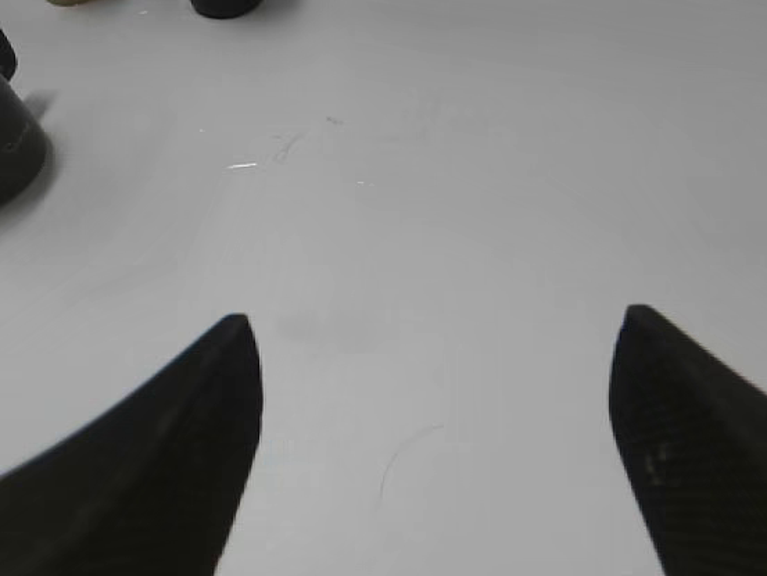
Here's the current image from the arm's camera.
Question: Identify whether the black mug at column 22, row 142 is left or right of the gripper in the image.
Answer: left

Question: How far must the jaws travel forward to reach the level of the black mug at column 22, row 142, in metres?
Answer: 0.298

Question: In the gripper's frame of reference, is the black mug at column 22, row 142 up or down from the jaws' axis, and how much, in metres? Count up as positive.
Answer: -0.055

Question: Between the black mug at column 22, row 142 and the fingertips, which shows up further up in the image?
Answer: the black mug at column 22, row 142

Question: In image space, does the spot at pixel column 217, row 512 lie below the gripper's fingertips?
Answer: yes

